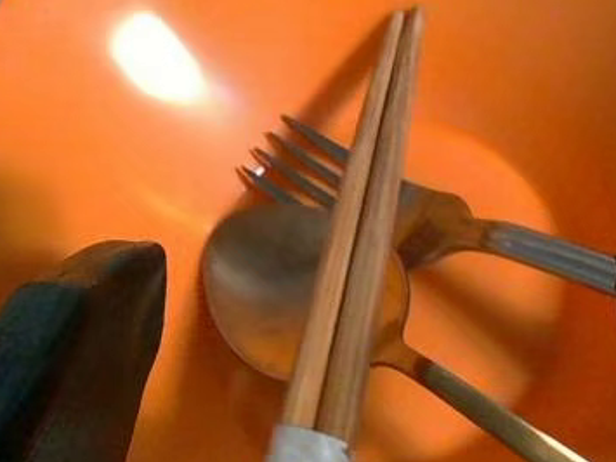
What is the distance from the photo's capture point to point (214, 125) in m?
0.186

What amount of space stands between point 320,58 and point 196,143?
39 millimetres

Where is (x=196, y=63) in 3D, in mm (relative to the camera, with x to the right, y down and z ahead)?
(-29, -43, 182)

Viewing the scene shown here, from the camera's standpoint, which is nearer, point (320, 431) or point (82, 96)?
point (320, 431)

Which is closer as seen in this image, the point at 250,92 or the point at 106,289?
the point at 106,289

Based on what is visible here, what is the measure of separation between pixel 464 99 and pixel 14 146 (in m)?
0.109

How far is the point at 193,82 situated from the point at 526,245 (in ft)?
0.306

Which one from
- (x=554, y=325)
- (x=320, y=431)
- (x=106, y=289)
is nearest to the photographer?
(x=106, y=289)

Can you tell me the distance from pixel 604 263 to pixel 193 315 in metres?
0.094

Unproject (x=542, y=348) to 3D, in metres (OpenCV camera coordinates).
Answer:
(0.055, 0.027, 0.164)

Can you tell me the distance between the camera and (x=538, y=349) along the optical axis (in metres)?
0.164

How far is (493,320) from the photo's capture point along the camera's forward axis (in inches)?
6.56

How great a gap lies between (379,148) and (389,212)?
0.017 m

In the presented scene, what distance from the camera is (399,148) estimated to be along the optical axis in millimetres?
148

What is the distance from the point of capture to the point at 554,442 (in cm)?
11.2

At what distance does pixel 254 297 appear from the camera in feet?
0.516

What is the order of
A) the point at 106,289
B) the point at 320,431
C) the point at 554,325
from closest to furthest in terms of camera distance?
1. the point at 106,289
2. the point at 320,431
3. the point at 554,325

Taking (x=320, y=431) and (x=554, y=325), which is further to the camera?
(x=554, y=325)

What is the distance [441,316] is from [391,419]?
26 mm

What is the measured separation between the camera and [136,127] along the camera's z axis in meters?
0.176

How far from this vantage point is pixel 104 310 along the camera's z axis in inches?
3.04

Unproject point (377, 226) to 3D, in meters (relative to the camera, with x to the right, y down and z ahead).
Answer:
(0.013, -0.001, 0.135)

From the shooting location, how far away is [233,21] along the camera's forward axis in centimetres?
18.2
